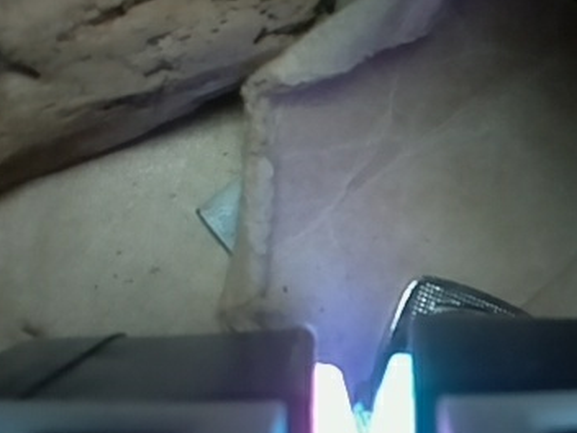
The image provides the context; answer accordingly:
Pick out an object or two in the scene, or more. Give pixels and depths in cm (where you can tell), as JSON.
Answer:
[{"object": "silver keys", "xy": [438, 305]}, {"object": "wood chip", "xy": [74, 46], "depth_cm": 5.4}]

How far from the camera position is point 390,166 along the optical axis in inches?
2.90

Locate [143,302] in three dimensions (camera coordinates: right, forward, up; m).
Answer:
(-0.018, 0.069, -0.011)

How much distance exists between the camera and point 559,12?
7.6 centimetres

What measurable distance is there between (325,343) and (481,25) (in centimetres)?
4.9

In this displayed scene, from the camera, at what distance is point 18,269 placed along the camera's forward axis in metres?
0.066

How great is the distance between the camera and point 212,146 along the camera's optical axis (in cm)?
7.2

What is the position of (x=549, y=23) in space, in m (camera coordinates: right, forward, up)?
(0.039, 0.076, 0.029)

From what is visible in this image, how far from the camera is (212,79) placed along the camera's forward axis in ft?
0.201

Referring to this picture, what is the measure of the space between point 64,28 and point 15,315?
0.111 ft

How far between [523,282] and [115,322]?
5.6 centimetres

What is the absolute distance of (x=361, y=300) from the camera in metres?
0.073

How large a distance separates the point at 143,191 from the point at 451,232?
4.2 cm

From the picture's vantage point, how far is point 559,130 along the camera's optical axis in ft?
0.256

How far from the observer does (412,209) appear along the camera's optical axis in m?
0.075
